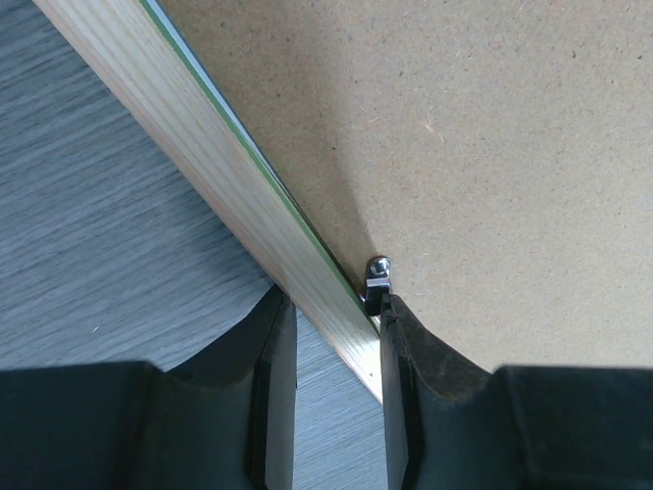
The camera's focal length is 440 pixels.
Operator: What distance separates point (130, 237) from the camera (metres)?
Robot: approximately 0.128 metres
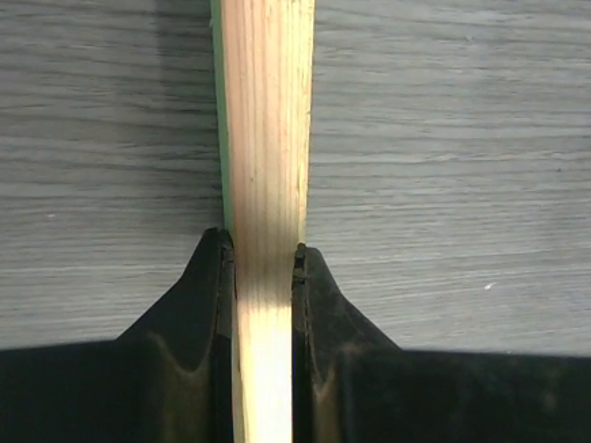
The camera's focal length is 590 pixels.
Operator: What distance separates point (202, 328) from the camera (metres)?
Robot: approximately 0.089 metres
